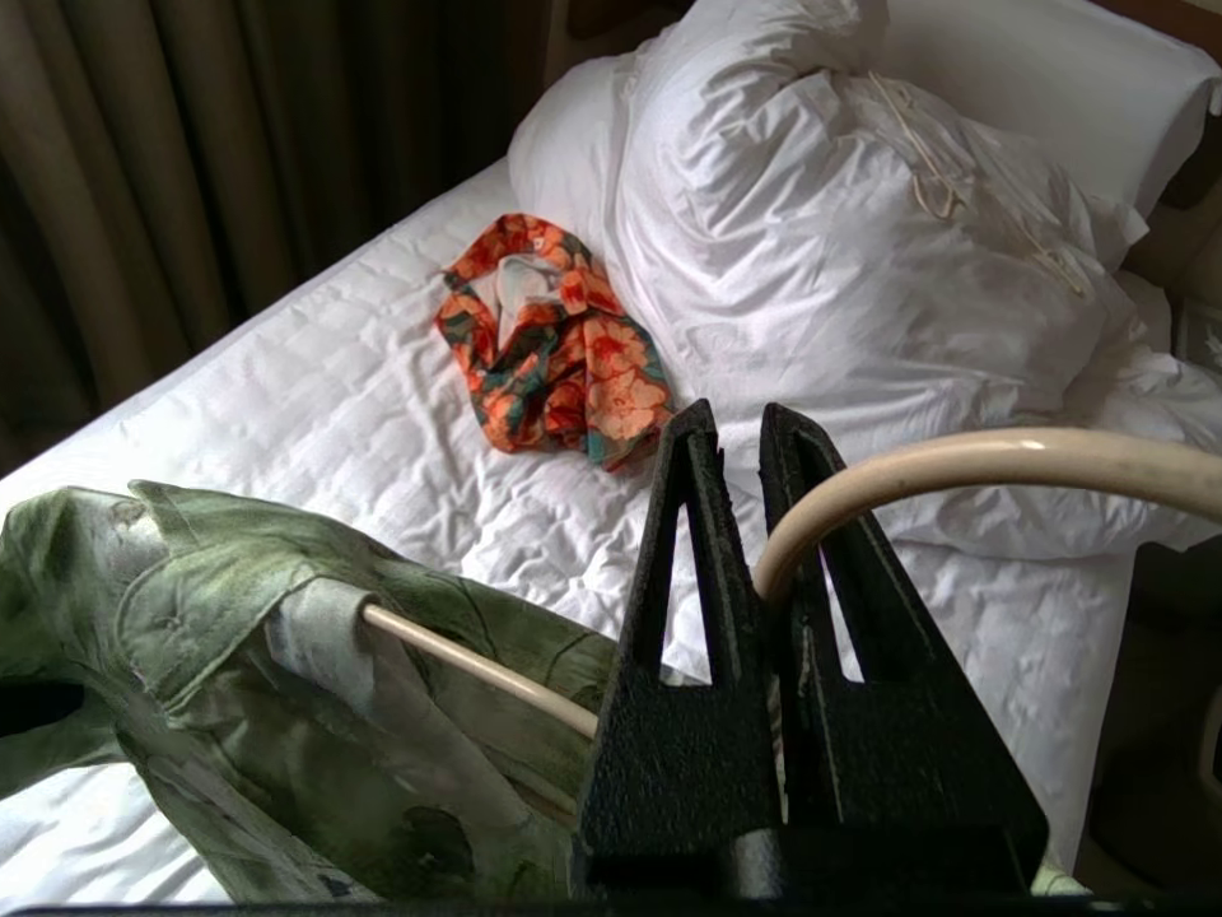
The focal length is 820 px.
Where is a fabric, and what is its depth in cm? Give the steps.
Position in the image: (561, 367)
Edges: (472, 402), (619, 304)
Apparent size = √((619 − 472)² + (402 − 304)²) = 177 px
Real size ≈ 22.9 cm
Distance = focal length × real size ÷ apparent size = 820 × 22.9 ÷ 177 = 106.1 cm
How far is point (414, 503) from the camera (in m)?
0.961
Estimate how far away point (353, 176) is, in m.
1.893
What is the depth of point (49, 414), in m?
1.693
